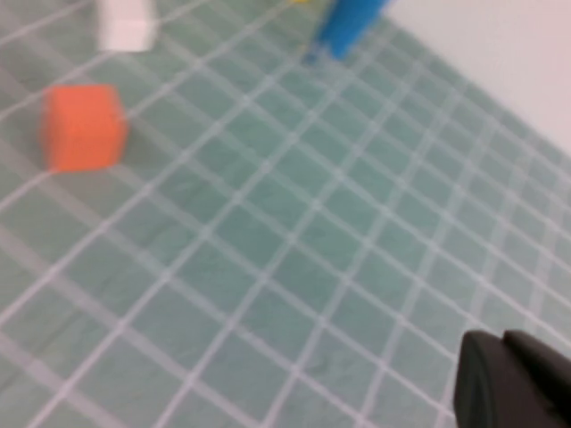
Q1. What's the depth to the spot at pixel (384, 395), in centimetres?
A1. 34.0

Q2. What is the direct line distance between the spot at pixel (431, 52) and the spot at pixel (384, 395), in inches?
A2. 16.0

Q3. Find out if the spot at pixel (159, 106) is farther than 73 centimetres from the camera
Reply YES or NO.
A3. NO

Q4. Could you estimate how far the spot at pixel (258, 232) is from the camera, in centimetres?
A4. 36.9

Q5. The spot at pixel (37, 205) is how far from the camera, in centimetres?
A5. 31.5

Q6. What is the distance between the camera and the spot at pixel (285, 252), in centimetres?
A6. 36.9

